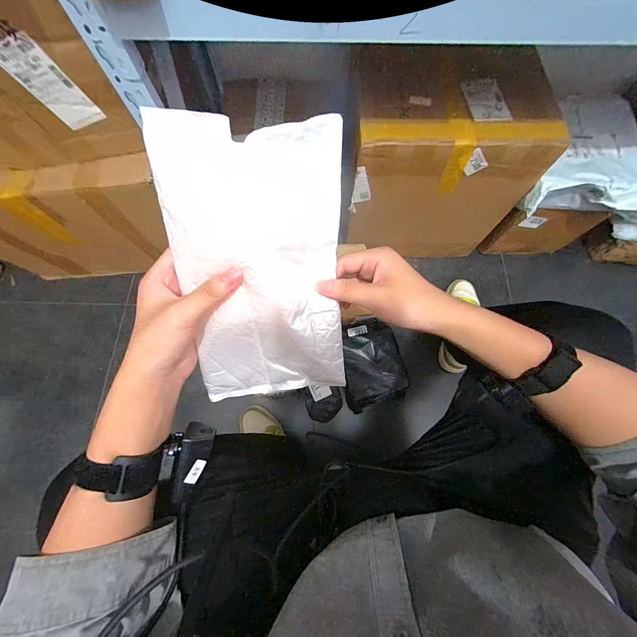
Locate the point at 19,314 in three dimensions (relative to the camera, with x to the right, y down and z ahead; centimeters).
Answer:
(-96.2, -1.1, 89.7)

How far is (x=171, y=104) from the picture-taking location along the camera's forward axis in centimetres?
60.3

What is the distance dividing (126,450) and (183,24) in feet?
1.771

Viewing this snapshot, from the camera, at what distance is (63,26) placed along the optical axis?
418 millimetres

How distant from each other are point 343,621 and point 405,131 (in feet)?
2.424

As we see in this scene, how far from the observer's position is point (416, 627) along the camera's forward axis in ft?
0.838

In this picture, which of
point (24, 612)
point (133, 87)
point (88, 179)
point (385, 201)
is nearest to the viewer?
point (24, 612)

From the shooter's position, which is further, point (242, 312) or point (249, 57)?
point (249, 57)

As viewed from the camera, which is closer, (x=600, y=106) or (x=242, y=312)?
(x=242, y=312)

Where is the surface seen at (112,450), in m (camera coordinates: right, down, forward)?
(-0.176, 0.113, 0.238)

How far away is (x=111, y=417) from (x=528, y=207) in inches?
34.78

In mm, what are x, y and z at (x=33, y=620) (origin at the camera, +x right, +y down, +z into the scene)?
(-211, 223, 206)

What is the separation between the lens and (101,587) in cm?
22.0

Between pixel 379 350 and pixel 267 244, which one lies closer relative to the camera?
pixel 267 244

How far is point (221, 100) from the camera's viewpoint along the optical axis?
2.759 ft

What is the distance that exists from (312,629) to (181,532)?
15.6 centimetres

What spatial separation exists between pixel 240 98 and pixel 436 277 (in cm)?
85.0

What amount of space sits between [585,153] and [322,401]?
2.930 feet

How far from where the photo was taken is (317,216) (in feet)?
0.807

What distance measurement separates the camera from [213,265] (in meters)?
0.236

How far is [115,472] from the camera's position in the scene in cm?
23.4

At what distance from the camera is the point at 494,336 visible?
25.4 centimetres

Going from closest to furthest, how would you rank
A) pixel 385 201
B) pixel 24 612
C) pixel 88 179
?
pixel 24 612 < pixel 88 179 < pixel 385 201
